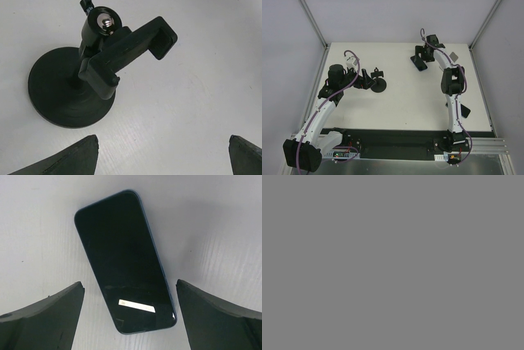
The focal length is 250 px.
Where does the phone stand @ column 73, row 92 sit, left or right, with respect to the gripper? Left.
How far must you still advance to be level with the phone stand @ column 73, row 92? 5.6 in.
